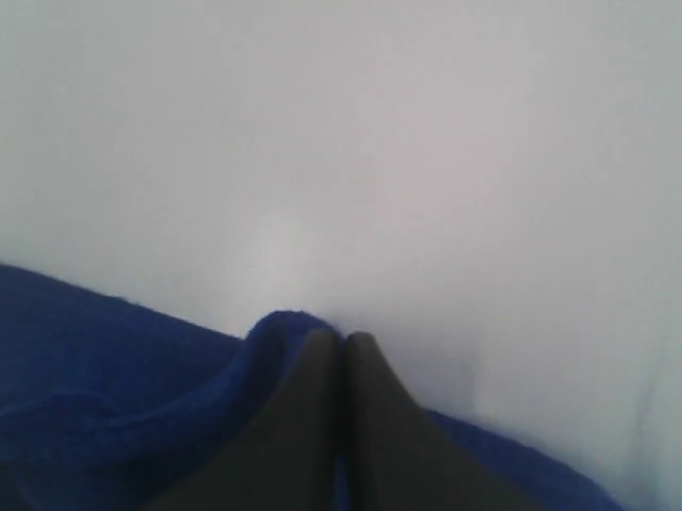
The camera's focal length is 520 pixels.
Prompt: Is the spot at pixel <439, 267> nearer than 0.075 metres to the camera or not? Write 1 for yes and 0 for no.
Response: 0

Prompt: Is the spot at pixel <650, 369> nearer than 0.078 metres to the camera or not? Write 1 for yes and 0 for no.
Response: 0

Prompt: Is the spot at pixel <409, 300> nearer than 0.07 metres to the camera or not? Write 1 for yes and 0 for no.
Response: 0

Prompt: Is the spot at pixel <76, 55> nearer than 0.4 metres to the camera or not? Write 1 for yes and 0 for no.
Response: 1

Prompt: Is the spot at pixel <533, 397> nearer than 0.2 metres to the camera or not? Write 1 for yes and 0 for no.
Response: 1

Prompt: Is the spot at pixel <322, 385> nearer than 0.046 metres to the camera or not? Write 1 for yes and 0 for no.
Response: 0

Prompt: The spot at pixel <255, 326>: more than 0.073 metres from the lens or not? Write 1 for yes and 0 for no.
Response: 1

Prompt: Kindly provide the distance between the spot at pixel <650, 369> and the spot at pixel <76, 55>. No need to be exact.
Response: Around 0.23 metres.

